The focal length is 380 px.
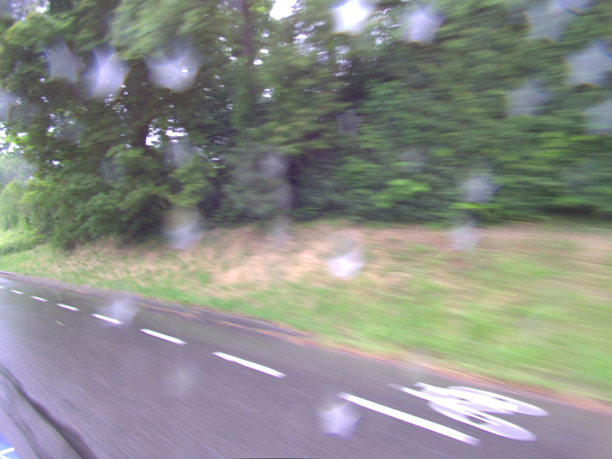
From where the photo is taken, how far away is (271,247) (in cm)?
923

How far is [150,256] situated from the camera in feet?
40.1

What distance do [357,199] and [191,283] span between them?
4392mm

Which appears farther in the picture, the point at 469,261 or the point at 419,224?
the point at 419,224

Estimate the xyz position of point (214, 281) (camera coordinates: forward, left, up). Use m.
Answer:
(8.86, 2.16, -1.19)

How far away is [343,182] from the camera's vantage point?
8.66 metres

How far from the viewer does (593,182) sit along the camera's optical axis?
6.13m

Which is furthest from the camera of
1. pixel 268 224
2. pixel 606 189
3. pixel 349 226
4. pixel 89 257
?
pixel 89 257

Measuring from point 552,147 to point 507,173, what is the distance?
0.72 meters

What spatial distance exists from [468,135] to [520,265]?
2.42 m

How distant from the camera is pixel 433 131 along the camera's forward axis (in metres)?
7.50

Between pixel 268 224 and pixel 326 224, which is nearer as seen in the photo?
pixel 326 224

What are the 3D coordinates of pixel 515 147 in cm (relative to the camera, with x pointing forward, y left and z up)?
(666, -349, 134)

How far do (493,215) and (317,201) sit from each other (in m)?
3.88

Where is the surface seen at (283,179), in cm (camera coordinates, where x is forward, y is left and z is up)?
(881, 53, 111)

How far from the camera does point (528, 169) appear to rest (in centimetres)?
669

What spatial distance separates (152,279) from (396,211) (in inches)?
254

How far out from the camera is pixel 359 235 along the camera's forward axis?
326 inches

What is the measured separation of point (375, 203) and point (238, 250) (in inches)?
150

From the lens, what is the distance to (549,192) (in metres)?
6.45

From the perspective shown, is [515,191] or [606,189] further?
[515,191]

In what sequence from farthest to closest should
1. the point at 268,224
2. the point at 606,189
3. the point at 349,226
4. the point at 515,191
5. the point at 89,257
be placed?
the point at 89,257 → the point at 268,224 → the point at 349,226 → the point at 515,191 → the point at 606,189

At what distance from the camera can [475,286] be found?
19.6 feet
